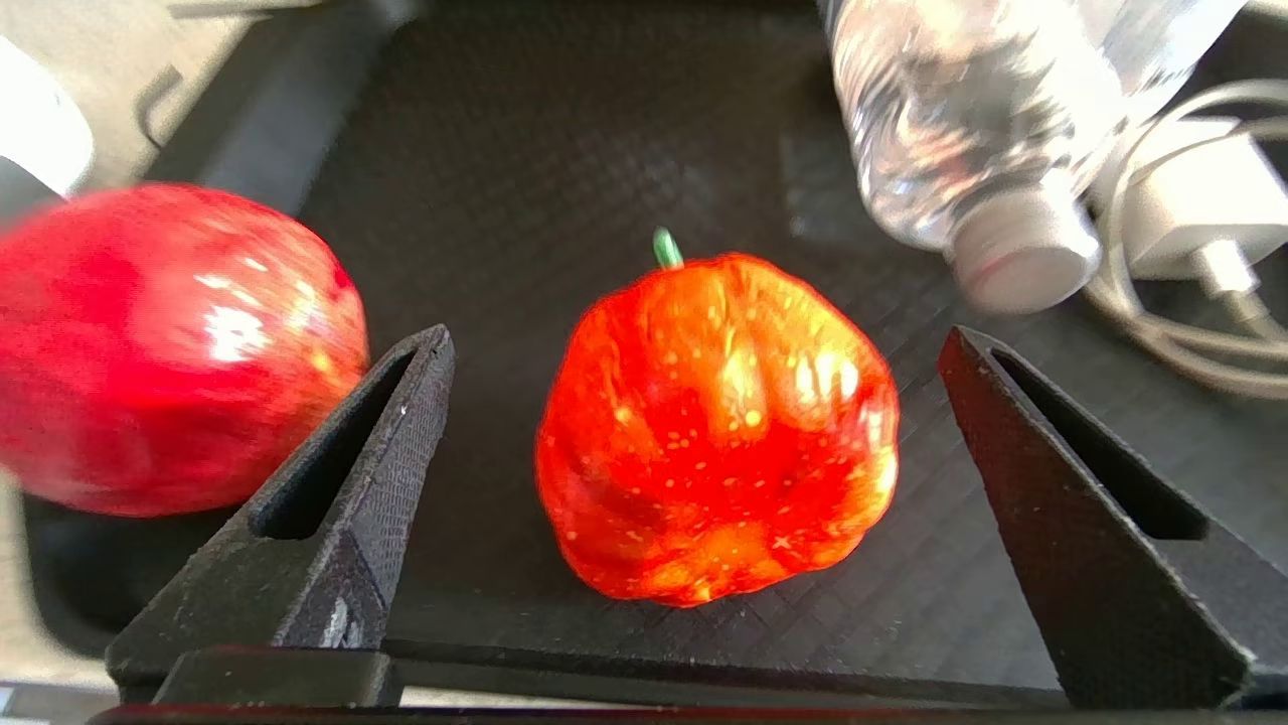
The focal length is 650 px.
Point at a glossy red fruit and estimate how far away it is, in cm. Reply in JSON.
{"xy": [172, 347], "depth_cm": 13.9}
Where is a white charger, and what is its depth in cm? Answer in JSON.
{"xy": [1197, 215], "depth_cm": 18.1}
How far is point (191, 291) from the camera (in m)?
0.141
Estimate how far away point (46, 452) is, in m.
0.141
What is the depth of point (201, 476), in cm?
15.3
